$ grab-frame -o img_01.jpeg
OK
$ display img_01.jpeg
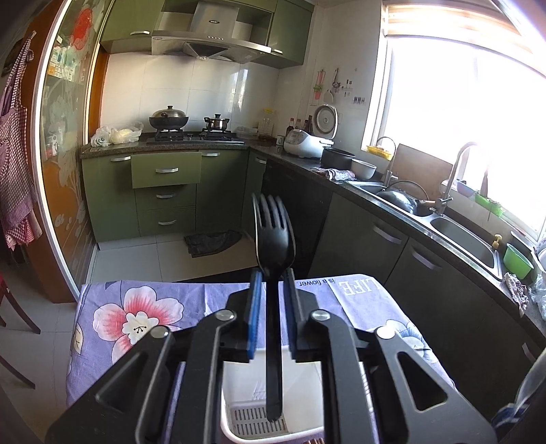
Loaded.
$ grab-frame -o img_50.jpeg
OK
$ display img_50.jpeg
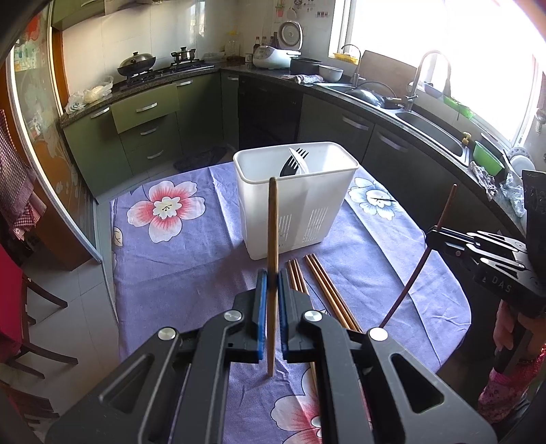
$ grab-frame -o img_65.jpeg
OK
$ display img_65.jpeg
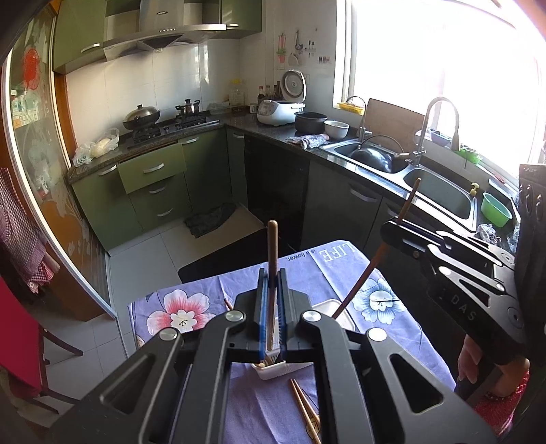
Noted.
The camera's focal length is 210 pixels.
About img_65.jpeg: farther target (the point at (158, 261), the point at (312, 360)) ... The point at (158, 261).
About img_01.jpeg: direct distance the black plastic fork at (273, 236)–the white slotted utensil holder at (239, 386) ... 222 mm.
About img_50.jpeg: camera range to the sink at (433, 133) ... 774 mm.
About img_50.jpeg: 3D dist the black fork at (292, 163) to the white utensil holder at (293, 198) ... 52 mm.
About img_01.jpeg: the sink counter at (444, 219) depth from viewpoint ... 764 mm.
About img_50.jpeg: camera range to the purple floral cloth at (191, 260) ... 313 mm.
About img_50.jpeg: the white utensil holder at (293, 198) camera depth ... 234 mm.
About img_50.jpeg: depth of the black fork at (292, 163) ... 255 mm.
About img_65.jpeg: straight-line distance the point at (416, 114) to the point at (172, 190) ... 1771 mm.
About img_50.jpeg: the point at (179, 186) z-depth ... 424 mm.
